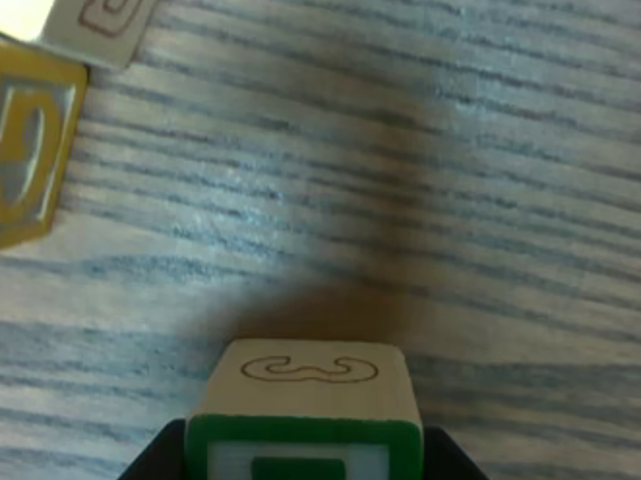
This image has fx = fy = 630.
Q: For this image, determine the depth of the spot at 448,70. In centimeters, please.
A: ~9.9 cm.
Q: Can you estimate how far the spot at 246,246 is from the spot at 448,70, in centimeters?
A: ~4.3 cm.
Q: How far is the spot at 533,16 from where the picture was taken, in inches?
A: ~3.8 in.
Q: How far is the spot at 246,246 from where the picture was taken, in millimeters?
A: ~105 mm.
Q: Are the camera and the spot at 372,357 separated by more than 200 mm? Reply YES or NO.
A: NO.
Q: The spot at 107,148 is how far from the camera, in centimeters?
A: ~10.3 cm.
